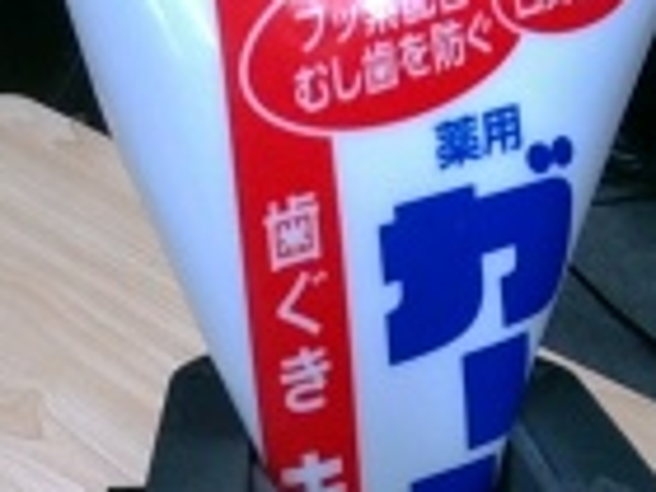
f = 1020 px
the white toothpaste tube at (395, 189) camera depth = 7.4 cm
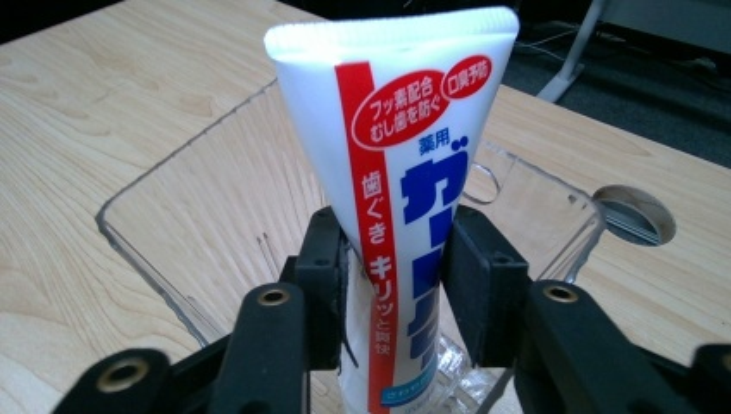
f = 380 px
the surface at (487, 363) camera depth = 7.7 cm
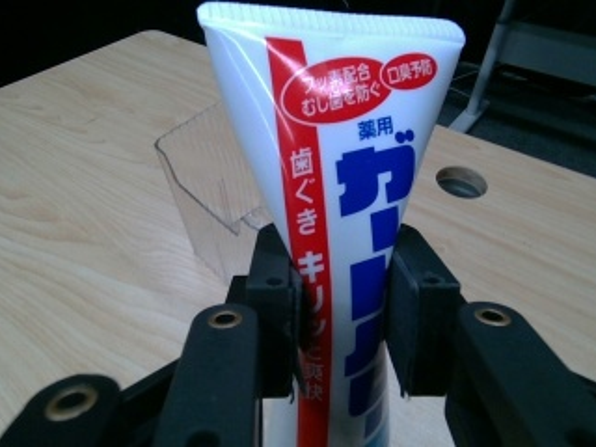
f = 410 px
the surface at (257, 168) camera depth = 7.8 cm
